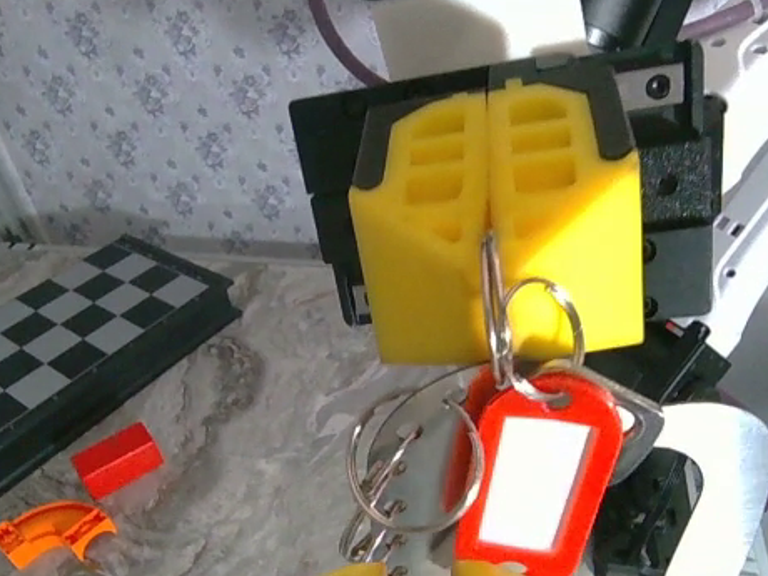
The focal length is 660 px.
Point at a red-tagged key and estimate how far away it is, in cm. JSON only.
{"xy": [550, 456], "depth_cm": 10.2}
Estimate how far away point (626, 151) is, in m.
0.108
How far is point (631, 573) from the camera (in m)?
0.446
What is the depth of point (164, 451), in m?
0.551
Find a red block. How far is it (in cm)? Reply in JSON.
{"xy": [116, 461], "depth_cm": 50.9}
